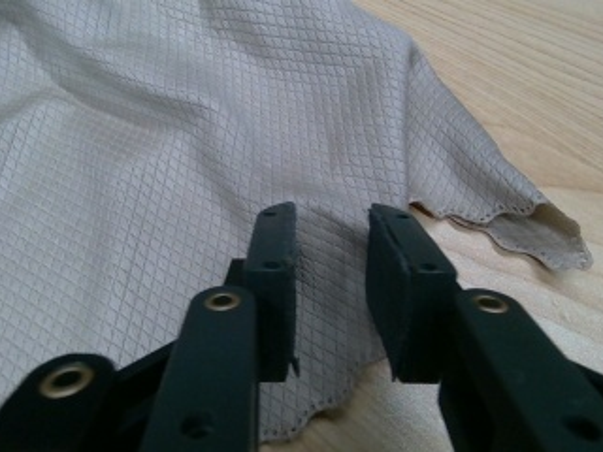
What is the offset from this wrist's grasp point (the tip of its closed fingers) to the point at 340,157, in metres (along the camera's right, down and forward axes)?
(0.003, -0.027, 0.000)

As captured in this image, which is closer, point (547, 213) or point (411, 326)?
point (411, 326)

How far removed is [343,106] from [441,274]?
0.214 ft

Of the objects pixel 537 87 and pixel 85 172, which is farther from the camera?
pixel 537 87

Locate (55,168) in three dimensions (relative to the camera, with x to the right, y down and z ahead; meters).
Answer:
(-0.069, -0.016, 0.113)

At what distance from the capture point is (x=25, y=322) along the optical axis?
93mm

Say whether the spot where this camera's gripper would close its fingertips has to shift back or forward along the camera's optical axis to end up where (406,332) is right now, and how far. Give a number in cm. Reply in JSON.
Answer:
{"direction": "back", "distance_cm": 4.1}

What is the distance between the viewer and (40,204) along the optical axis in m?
0.107

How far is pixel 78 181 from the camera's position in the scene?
0.111 m

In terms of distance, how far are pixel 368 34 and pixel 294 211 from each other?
0.211ft

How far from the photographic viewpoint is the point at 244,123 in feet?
0.394

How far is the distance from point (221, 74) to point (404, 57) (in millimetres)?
57

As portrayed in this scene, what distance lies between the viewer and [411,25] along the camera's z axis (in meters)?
0.165

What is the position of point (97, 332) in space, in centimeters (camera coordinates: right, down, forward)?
(-4.6, 2.4, 9.2)

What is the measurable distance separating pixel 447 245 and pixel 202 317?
76 mm

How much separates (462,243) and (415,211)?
17 millimetres

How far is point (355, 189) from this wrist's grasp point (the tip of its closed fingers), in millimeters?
20

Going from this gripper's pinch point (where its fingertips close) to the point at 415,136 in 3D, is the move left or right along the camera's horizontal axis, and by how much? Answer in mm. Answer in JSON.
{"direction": "right", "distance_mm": 25}

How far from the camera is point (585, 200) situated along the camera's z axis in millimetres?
126

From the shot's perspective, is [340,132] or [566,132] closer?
[340,132]

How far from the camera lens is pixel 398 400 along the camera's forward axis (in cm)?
9.8

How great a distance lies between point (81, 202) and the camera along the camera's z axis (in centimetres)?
10.7

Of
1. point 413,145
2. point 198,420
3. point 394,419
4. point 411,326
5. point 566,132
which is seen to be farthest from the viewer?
point 566,132

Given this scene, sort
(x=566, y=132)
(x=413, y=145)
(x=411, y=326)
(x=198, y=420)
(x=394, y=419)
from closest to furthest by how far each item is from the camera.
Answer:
(x=198, y=420), (x=411, y=326), (x=394, y=419), (x=413, y=145), (x=566, y=132)

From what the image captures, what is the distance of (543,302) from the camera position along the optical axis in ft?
0.362

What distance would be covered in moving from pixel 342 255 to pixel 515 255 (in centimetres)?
5.5

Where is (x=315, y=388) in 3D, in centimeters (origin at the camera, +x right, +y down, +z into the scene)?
(0.3, 3.5, 8.7)
